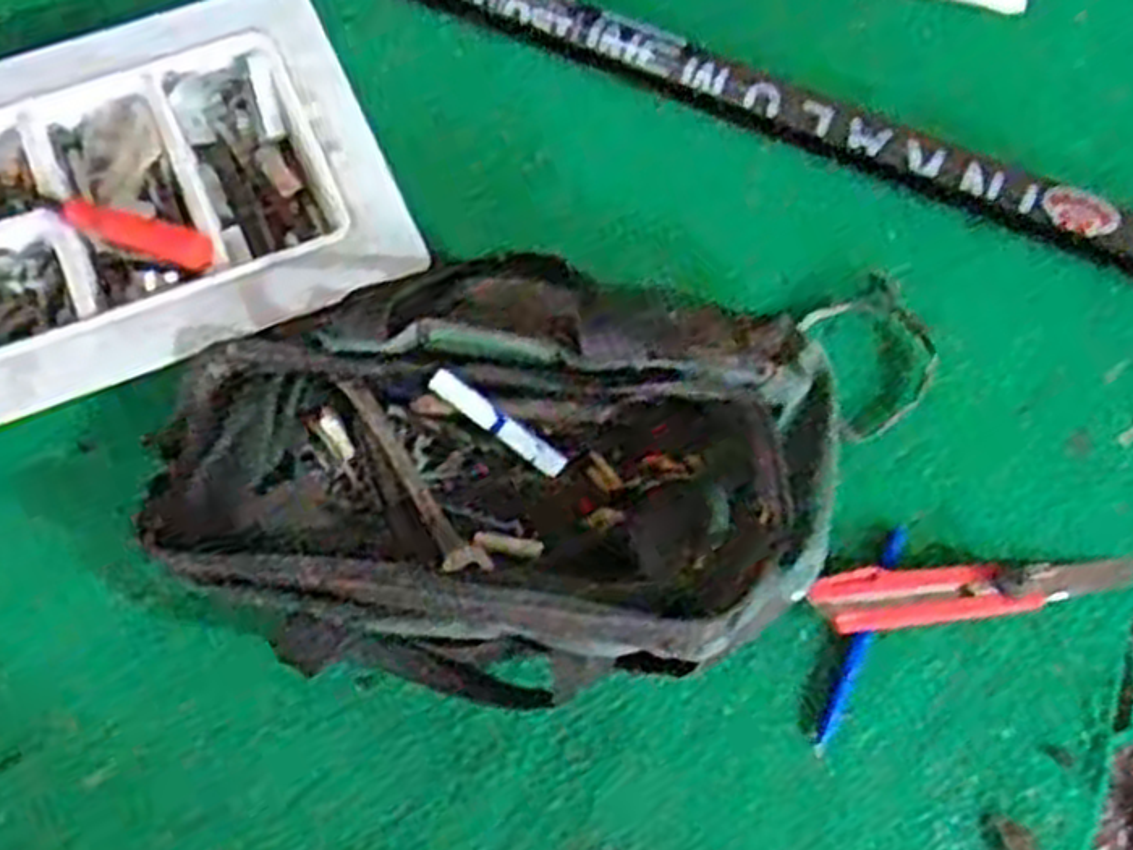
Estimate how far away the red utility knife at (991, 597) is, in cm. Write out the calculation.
Edges: (811, 605), (1132, 574)
True size across the view ≈ 18.3 cm
Apparent size = √((1132 − 811)² + (605 − 574)²) = 322 px
Focal length ≈ 1240 px
Distance = focal length × true size / apparent size = 1240 × 18.3 / 322 = 70.5 cm
